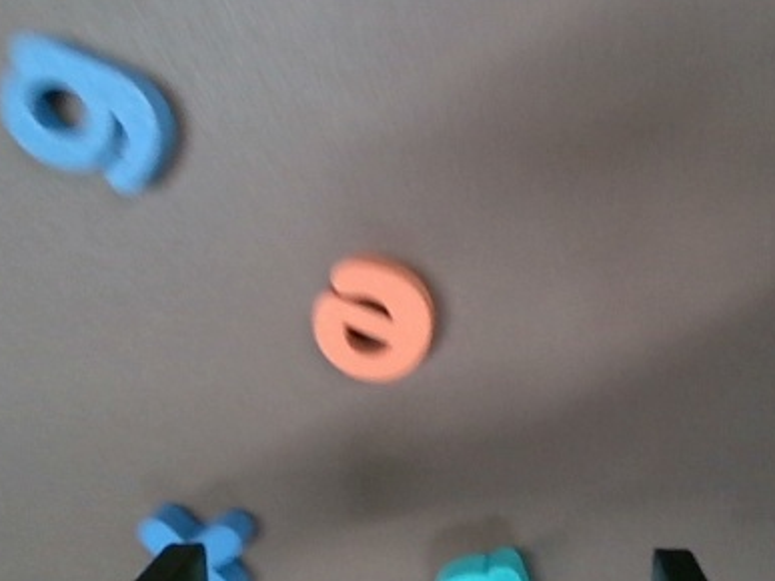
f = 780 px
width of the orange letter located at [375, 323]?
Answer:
About 26 millimeters
